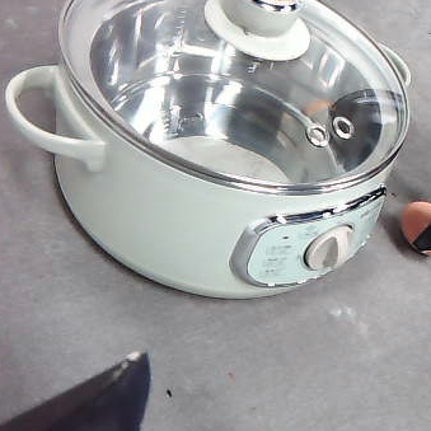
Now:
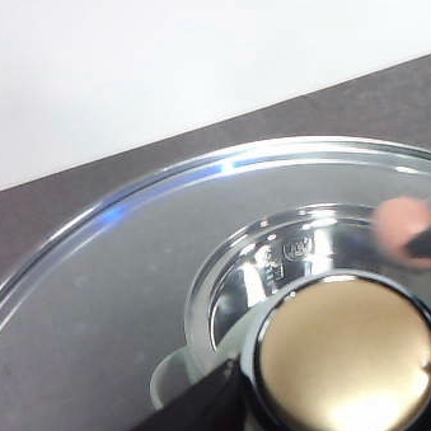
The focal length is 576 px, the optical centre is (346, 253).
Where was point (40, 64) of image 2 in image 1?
out of view
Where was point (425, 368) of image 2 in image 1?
moved
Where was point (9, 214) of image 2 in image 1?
out of view
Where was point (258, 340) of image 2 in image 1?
moved
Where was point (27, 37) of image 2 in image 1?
out of view
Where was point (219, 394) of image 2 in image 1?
on the gripper
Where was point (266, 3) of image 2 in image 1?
out of view
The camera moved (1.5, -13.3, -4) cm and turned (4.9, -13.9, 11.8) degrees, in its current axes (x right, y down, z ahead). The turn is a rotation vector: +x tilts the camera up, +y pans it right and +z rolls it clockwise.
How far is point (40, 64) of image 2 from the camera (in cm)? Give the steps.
In image 1: out of view, so can't triangulate
Depth by eye: about 65.9 cm
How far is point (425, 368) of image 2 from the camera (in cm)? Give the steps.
In image 1: it moved, so can't triangulate
Depth by eye: about 11.4 cm
